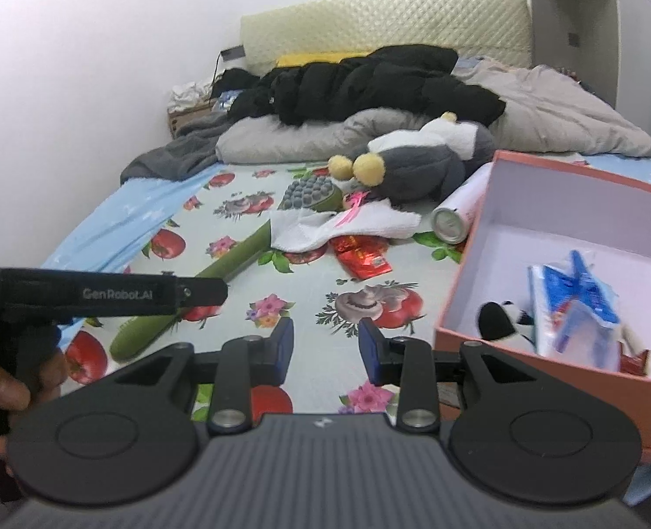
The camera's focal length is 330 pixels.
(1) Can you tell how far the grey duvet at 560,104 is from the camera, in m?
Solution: Depth: 0.727 m.
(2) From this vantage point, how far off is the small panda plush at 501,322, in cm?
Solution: It's 22.1 cm away.
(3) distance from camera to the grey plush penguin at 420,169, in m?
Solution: The grey plush penguin at 420,169 sits about 0.462 m away.
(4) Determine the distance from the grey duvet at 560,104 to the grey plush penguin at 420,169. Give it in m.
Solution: It comes to 0.742 m.
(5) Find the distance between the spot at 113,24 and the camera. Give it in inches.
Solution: It's 43.0 in away.
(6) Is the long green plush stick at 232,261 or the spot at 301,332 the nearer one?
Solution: The spot at 301,332, it seems.
